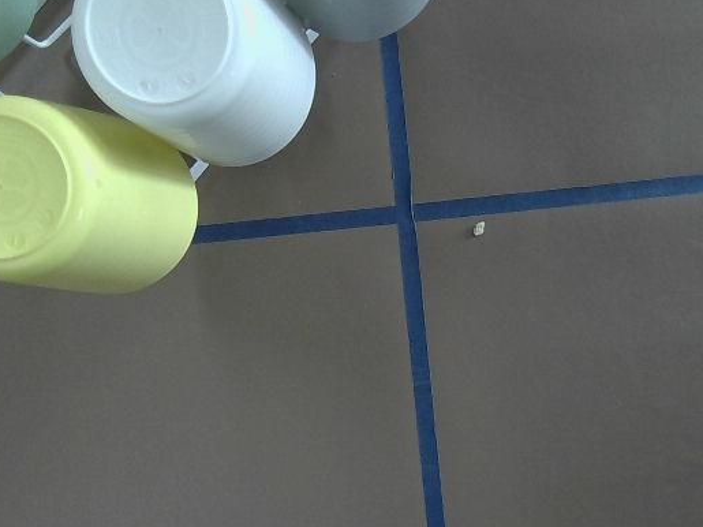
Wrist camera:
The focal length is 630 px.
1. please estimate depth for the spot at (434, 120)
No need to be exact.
342 millimetres.
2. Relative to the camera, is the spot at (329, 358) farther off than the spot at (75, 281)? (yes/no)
Yes.
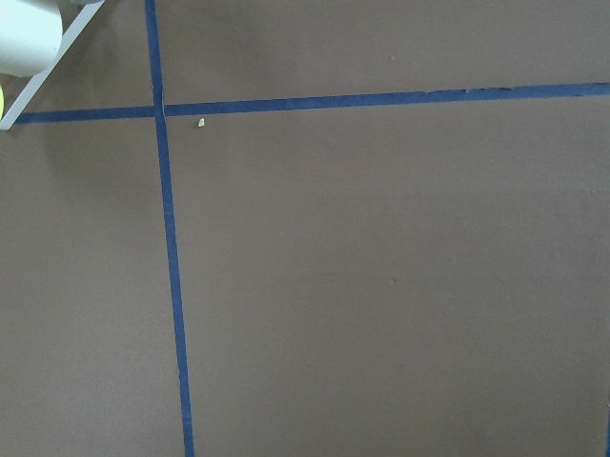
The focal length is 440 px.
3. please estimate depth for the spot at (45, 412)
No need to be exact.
463 millimetres.
